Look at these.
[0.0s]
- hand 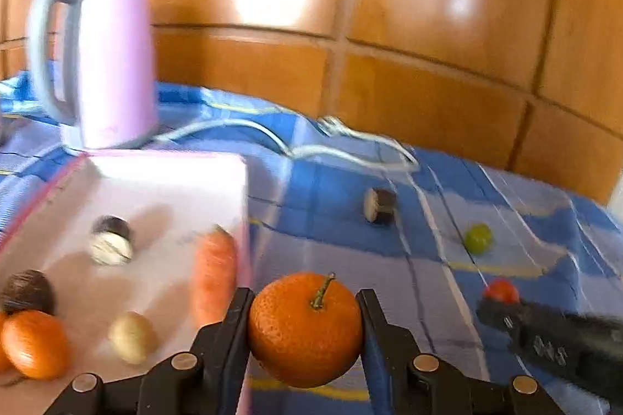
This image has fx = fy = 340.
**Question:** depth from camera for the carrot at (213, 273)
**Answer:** About 0.199 metres.

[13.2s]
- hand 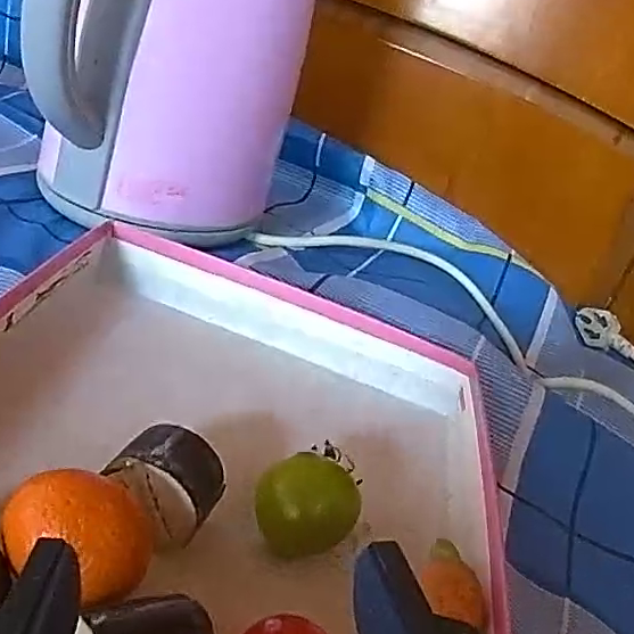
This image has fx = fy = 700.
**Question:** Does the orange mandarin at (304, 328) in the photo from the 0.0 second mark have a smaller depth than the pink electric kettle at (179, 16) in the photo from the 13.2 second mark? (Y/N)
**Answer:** Y.

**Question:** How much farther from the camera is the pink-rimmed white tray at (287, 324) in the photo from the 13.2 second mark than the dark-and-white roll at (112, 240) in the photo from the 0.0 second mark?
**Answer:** 0.110 metres.

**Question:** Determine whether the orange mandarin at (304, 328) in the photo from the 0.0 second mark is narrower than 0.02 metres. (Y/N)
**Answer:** N.

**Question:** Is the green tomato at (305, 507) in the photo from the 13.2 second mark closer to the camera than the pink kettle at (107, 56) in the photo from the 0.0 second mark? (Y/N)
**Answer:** Y.

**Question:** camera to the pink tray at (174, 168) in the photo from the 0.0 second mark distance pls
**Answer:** About 0.336 metres.

